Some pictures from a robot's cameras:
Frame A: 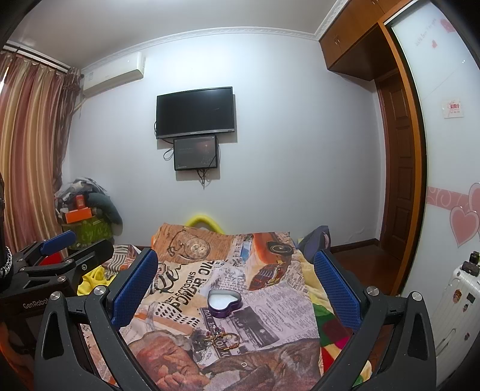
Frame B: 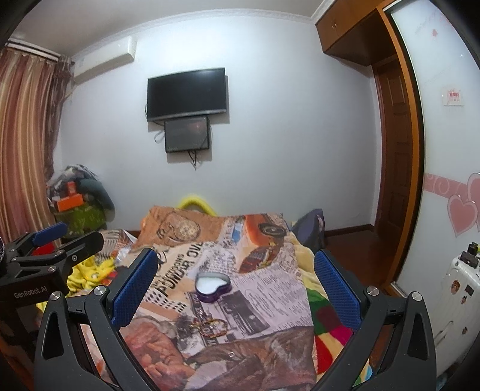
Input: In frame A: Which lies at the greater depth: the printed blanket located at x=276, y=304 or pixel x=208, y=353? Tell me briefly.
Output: Probably the printed blanket located at x=276, y=304.
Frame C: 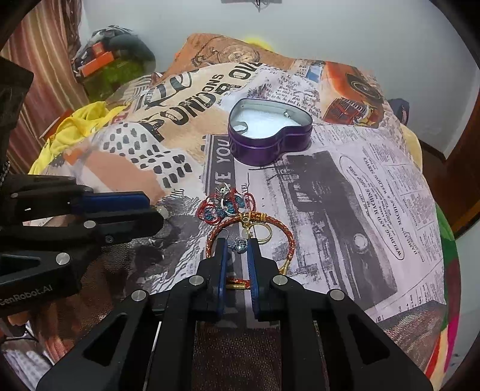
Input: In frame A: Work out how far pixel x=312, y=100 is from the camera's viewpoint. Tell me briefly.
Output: Maybe 1.54m.
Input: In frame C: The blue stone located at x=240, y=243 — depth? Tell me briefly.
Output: Roughly 0.13m from the viewpoint.
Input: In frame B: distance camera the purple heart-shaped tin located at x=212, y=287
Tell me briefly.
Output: The purple heart-shaped tin located at x=212, y=287 sits about 0.46m away.
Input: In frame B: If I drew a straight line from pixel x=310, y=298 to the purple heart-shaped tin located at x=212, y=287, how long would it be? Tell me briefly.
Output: Just about 0.26m.
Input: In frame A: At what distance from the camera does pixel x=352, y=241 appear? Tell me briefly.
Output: Looks like 1.80m.
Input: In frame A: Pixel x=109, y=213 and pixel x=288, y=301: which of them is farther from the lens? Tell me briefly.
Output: The more distant is pixel x=109, y=213.
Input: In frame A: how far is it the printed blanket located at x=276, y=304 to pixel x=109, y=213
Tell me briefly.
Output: Somewhere around 1.78m.
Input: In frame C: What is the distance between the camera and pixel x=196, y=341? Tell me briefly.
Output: Estimated at 0.08m.
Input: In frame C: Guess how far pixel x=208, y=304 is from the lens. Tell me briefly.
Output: Around 0.07m.
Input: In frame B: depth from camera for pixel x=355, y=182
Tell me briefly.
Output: Roughly 1.71m.
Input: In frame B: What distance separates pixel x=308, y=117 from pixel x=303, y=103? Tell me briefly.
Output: It's about 0.14m.
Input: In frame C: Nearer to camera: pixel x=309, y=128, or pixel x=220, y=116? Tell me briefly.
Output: Closer: pixel x=309, y=128
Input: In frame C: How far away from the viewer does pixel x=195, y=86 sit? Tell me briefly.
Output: 0.30m, roughly.
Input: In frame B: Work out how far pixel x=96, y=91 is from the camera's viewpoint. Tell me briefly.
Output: Pixel x=96, y=91 sits about 1.35m away.
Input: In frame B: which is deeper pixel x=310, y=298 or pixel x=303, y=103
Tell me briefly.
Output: Pixel x=303, y=103 is further.
